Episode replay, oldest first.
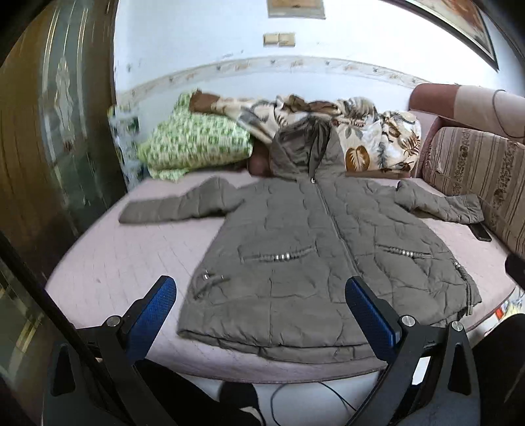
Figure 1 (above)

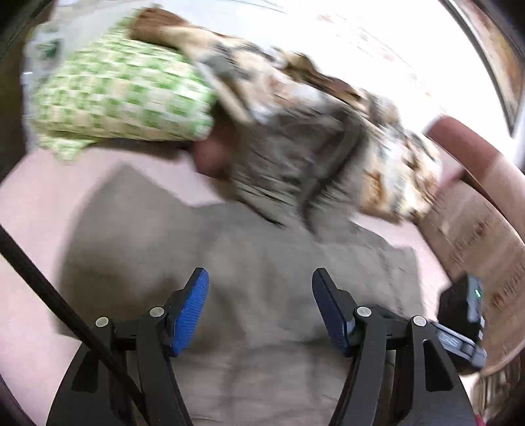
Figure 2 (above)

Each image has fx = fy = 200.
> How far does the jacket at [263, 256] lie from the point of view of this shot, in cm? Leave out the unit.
29.3
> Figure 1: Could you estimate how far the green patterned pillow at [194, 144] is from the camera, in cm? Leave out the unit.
75.2
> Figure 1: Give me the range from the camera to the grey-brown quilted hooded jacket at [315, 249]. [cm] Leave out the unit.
34.9
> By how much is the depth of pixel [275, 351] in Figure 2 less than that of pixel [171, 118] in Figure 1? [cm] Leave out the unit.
65.1
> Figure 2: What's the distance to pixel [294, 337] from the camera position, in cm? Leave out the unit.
21.3
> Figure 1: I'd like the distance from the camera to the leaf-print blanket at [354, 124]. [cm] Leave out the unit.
81.3
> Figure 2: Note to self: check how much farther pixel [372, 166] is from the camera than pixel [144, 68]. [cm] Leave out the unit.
24.2
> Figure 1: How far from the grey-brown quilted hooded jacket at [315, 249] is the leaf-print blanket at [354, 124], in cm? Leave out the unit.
76.7
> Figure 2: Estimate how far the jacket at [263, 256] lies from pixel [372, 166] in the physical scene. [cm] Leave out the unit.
42.5
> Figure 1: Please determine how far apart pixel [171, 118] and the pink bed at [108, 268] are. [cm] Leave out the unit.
79.0
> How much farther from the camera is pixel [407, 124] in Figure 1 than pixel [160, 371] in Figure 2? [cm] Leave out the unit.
70.2
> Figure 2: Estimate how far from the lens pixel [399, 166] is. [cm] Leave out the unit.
51.4
